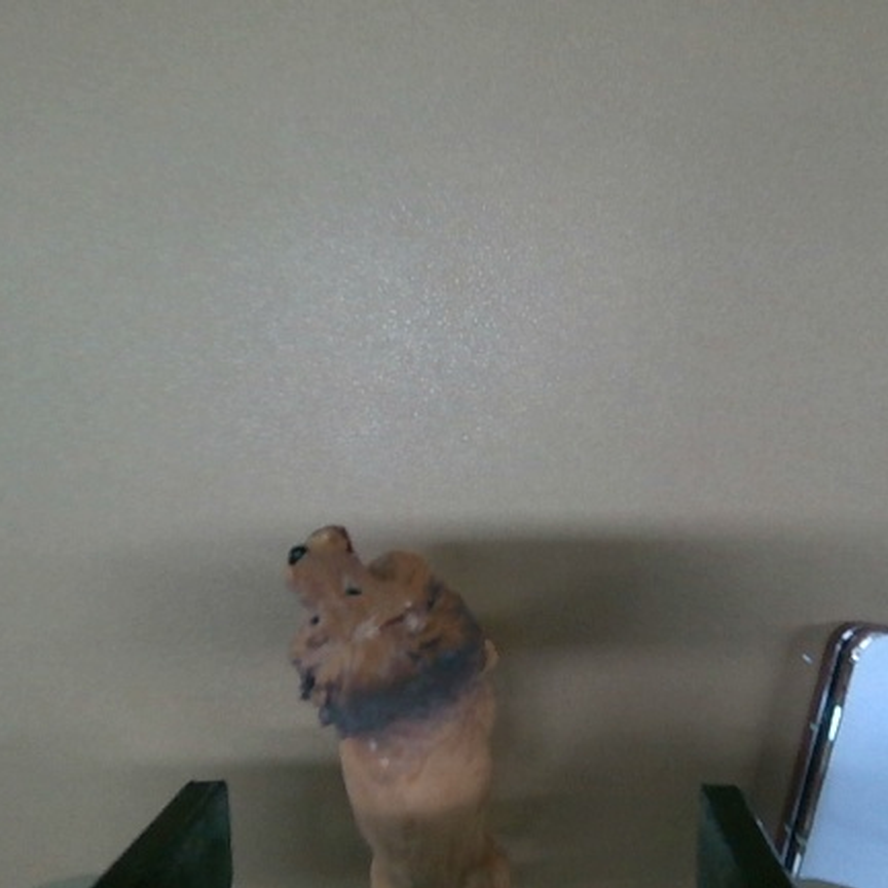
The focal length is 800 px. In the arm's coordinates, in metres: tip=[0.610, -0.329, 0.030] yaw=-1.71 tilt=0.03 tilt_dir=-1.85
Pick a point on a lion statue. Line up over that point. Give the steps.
Lion statue: pixel (397, 753)
Going straight down, the gripper lands at: (466, 803)
Offset right in the image ≈ -0.011 m
Offset up in the image ≈ 0.017 m
Image right, in the arm's axes = (cos(yaw), sin(yaw)) = (cos(-1.71), sin(-1.71)) = (-0.139, -0.990)
Image up, in the arm's axes = (-sin(yaw), cos(yaw)) = (0.990, -0.139)
Move = offset right * image right + offset up * image up = -0.011 * (-0.139, -0.990) + 0.017 * (0.990, -0.139) = (0.018, 0.009) m
Target = tip + move = (0.610, -0.329) + (0.018, 0.009) = (0.628, -0.320) m
Distance to move = sqrt(0.018^2 + 0.009^2) = 0.02012 m
Lined up before the move (within 0.02 m)? 0.02012 >= 0.02, so no
